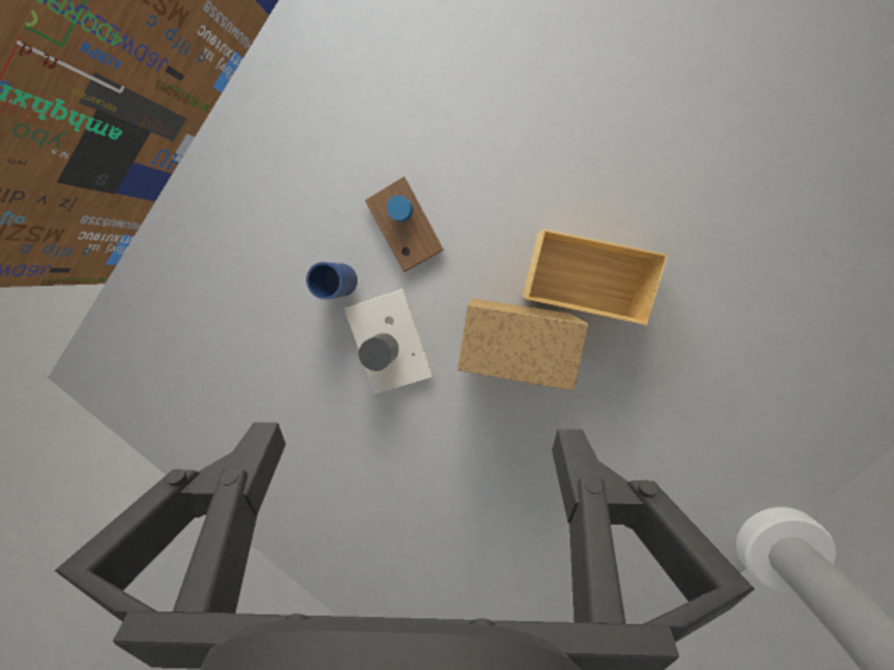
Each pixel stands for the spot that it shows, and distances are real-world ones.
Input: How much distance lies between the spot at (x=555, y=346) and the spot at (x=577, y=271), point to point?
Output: Approx. 12 cm
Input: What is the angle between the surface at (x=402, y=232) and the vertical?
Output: Approx. 90°
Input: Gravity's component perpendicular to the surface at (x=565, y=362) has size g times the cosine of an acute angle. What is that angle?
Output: Approx. 0°
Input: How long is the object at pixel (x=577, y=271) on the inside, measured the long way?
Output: Approx. 11 cm
